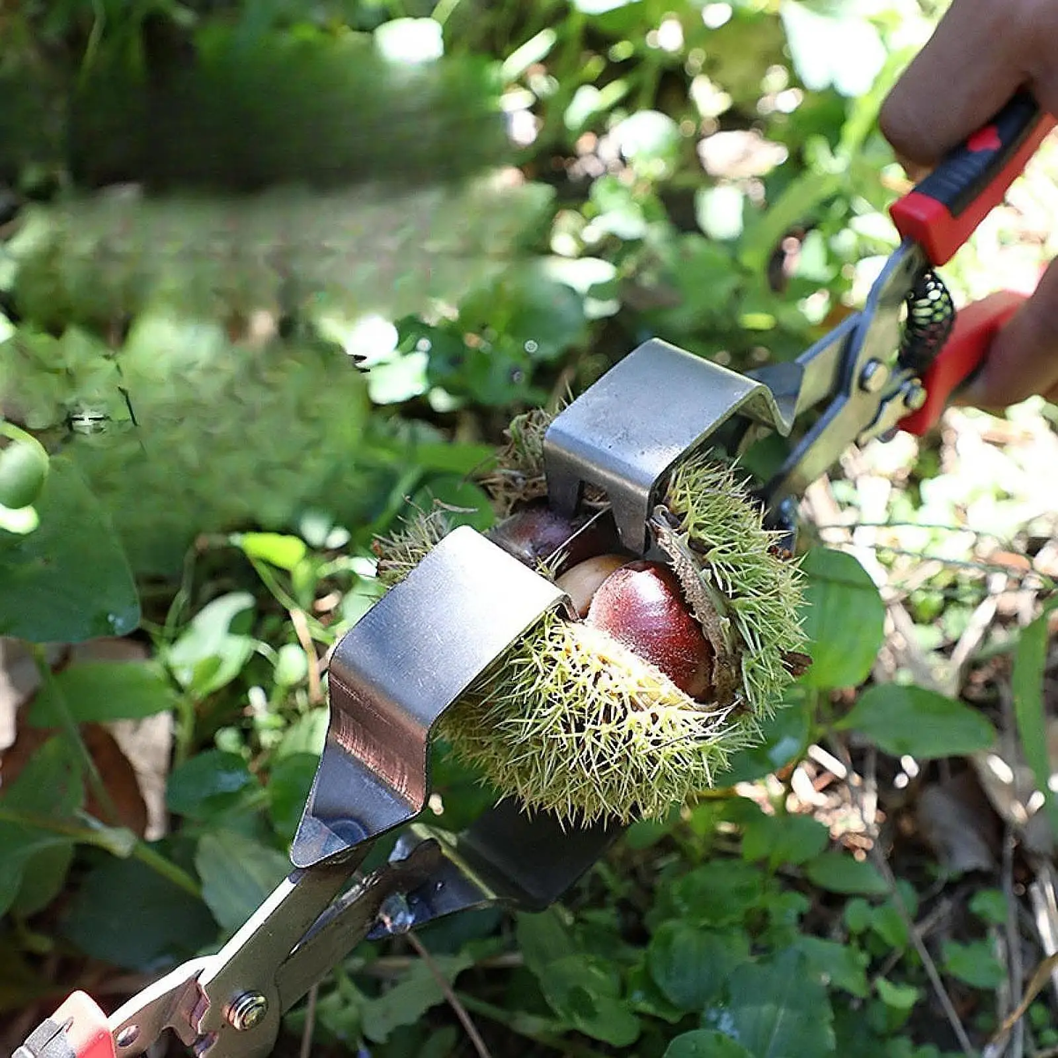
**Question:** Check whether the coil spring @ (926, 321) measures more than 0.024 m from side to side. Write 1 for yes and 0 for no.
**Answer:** 0

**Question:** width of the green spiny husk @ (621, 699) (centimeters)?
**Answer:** 6.9 cm.

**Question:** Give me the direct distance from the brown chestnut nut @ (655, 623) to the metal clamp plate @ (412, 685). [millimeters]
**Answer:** 52 mm.

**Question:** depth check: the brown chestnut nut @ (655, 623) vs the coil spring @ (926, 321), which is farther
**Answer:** The coil spring.

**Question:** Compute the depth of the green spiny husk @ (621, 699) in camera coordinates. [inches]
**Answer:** 12.9 in.

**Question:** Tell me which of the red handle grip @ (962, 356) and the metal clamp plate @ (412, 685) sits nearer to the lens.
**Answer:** The metal clamp plate.

